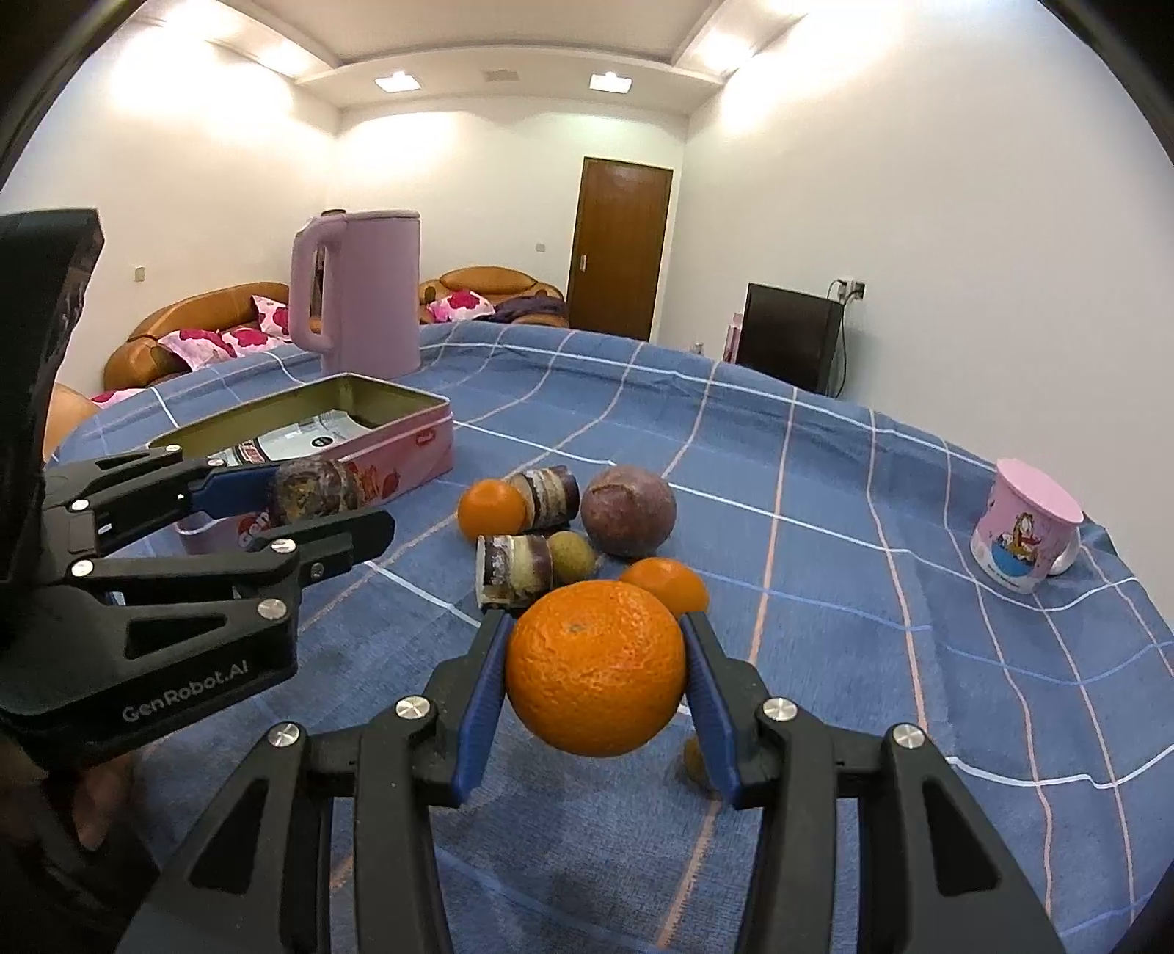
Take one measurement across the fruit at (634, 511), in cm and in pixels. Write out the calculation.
Physical span ≈ 4.9 cm
Endpoints: (581, 511), (676, 511)
Span in the image = 676 - 581 = 95 px
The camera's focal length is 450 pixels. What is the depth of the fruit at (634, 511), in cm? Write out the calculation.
Distance from the camera = focal length · physical span / span in the image = 450 · 4.9 / 95 = 23.2 cm
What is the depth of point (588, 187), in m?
3.596
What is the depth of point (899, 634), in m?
0.196
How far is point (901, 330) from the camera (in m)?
1.164
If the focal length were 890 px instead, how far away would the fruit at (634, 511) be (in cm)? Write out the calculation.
Distance from the camera = focal length · physical span / span in the image = 890 · 4.9 / 95 = 45.9 cm
